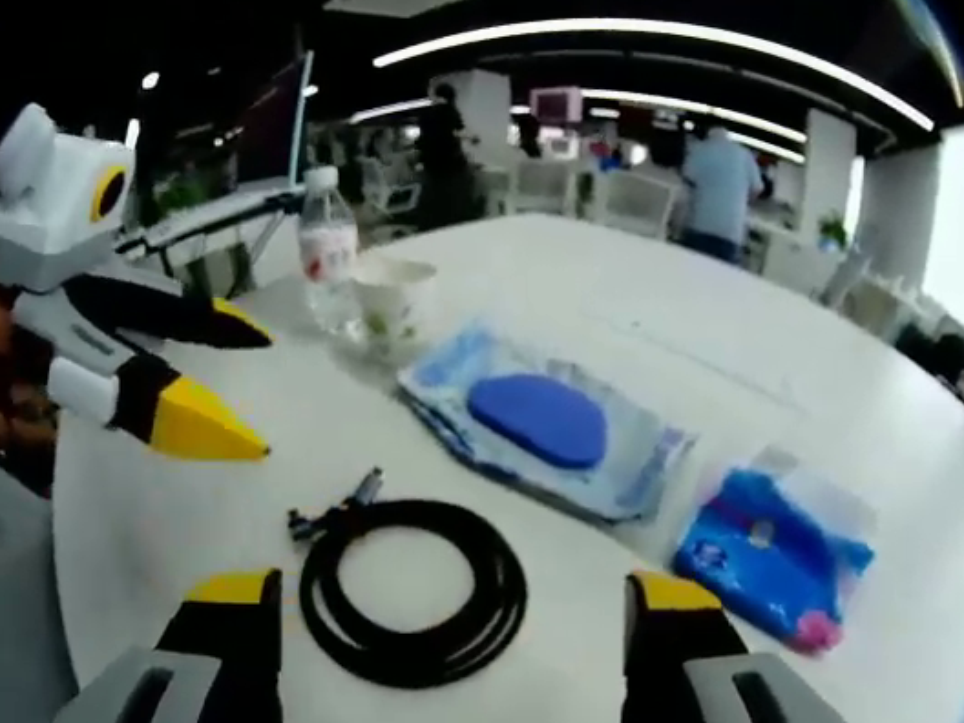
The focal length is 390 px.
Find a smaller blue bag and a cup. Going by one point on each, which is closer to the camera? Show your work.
Smaller blue bag: at (754, 546), depth ≈ 15.9 cm
Cup: at (395, 289), depth ≈ 29.3 cm
Compare the depths: 15.9 < 29.3
Closer to the camera: smaller blue bag
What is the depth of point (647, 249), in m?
0.717
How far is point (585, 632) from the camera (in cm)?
15.4
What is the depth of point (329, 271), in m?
0.356
